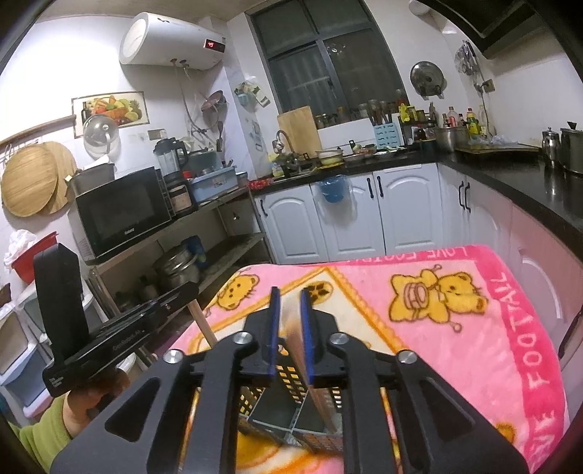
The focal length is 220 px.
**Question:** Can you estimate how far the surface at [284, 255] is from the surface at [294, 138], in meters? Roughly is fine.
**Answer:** 1.0 m

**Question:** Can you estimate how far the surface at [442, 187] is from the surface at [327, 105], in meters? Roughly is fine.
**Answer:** 1.2 m

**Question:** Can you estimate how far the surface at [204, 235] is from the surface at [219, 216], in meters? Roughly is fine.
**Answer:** 0.2 m

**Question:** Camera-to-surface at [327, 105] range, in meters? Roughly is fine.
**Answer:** 1.7 m

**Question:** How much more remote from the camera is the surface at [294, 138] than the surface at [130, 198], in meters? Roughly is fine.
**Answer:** 1.0 m

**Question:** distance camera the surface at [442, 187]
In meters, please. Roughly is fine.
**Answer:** 1.1 m

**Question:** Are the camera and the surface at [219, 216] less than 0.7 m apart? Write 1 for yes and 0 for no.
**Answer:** 0

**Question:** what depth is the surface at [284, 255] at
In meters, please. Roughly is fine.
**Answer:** 1.7 m

